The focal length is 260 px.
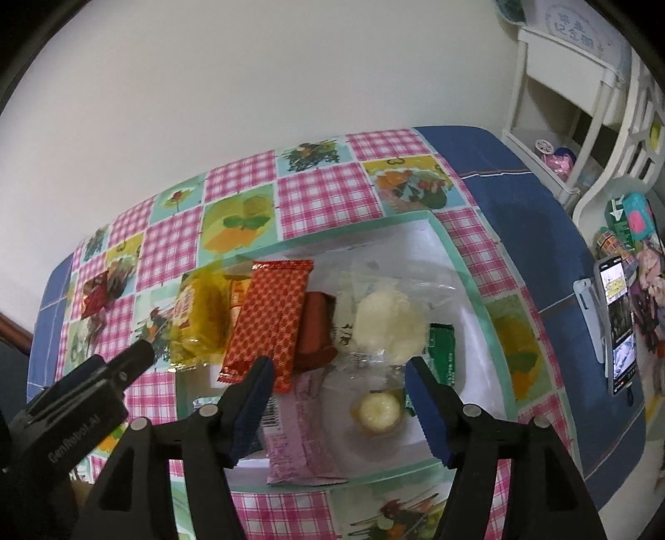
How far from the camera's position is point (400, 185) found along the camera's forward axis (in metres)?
0.313

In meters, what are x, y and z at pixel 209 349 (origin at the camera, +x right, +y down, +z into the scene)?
(-0.112, 0.050, 0.200)

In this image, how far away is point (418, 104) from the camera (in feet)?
1.162

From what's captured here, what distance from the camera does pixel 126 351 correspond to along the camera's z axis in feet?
0.367

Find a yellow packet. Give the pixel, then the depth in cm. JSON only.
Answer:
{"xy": [204, 316], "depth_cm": 20.2}

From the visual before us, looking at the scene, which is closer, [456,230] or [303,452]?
[303,452]

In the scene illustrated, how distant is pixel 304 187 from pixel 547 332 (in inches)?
13.87

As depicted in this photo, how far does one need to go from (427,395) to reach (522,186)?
40.5cm

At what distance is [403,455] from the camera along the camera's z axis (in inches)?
7.03

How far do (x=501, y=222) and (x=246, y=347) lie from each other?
1.082ft

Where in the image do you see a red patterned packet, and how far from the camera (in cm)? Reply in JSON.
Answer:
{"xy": [270, 316], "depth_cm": 20.4}

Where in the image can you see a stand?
[589, 321]

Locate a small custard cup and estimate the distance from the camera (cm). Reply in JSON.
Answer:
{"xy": [380, 413], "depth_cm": 16.6}

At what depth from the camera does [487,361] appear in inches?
7.79

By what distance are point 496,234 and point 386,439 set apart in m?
0.264

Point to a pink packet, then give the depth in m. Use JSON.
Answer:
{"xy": [299, 440], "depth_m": 0.163}

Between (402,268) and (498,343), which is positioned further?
(402,268)

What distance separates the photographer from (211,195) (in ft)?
1.146

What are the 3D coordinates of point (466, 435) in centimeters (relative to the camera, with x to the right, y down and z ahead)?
(4.1, 4.5, 6.3)

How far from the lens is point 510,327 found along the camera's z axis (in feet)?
0.709

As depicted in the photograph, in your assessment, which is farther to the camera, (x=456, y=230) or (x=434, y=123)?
(x=434, y=123)

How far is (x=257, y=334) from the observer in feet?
0.640

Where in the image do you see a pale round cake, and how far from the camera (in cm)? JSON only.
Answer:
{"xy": [391, 324], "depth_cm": 17.3}
